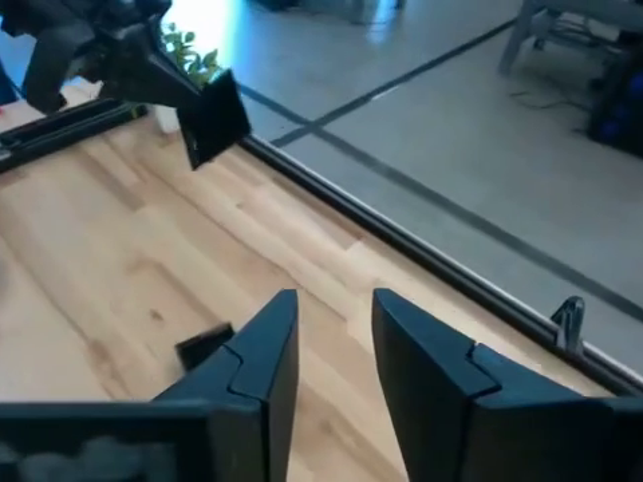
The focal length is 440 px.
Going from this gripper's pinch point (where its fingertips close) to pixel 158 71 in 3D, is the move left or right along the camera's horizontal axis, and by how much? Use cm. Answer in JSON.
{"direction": "left", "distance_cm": 13.0}

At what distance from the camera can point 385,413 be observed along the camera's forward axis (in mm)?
427

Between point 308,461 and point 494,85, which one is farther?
point 494,85

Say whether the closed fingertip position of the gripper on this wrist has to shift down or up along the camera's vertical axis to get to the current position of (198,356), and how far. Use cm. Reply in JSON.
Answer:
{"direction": "down", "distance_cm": 10.0}

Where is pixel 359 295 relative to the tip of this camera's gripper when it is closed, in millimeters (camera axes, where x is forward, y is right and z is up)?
(413, 38, -46)

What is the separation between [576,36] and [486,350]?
3.36 meters

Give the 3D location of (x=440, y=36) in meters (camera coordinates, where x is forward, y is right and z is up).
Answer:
(3.265, 0.879, 1.521)

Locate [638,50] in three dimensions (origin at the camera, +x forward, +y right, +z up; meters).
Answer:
(2.114, 1.507, 0.909)

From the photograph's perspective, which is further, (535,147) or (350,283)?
(535,147)

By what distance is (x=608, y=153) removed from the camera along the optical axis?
2367 millimetres

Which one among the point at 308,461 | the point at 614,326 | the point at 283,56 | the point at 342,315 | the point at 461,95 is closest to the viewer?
the point at 308,461

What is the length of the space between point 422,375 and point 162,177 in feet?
2.07

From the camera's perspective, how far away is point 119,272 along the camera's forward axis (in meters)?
0.52

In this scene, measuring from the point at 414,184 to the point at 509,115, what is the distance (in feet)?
3.10

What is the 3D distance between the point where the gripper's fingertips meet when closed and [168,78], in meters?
0.29

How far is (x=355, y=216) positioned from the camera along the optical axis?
0.61 meters

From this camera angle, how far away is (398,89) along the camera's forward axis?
105.44 inches

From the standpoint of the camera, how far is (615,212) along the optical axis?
2.04m

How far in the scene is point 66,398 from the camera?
0.41 metres

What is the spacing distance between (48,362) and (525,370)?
0.49m

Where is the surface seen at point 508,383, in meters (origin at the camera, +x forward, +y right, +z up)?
(0.065, 0.027, -0.021)

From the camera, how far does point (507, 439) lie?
55mm

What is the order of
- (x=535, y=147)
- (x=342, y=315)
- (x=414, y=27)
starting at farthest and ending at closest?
(x=414, y=27) → (x=535, y=147) → (x=342, y=315)

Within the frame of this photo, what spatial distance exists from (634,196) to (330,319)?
7.324 feet

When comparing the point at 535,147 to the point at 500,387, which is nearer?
the point at 500,387

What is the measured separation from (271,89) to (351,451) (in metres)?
2.44

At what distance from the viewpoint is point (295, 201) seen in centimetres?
62.7
